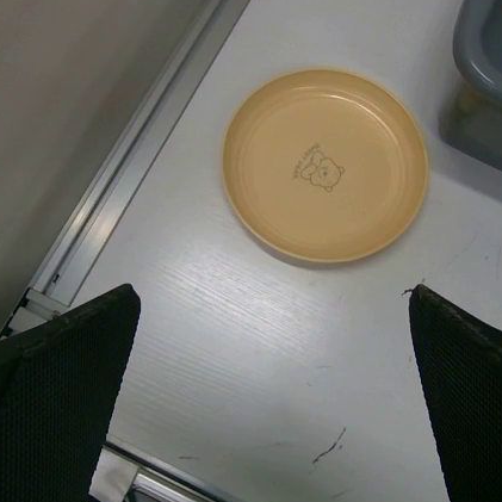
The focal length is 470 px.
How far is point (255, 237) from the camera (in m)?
0.45
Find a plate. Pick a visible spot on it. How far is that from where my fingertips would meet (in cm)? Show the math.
Where the fingertips would meet: at (270, 290), depth ≈ 14.9 cm
Plate: at (326, 156), depth ≈ 46.4 cm
Ahead = object depth − fingertip depth = 46.4 − 14.9 = 31.5 cm
Right of the fingertips ≈ 4.2 cm
Down from the fingertips ≈ -9.7 cm
Distance = √(ahead² + right² + down²) = √(31.5² + 4.2² + (-9.7)²) = 33.2 cm
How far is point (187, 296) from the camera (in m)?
0.43
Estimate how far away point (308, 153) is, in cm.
46.4
